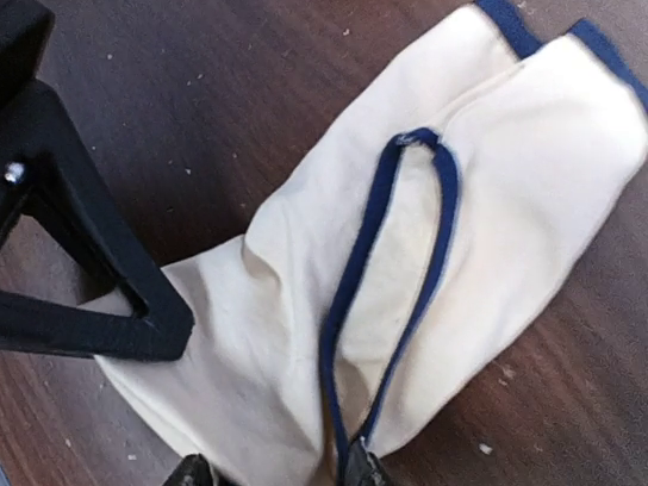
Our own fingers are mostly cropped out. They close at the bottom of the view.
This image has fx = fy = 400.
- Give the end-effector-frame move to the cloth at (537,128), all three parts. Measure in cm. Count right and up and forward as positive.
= 9.1, 8.2, 6.2
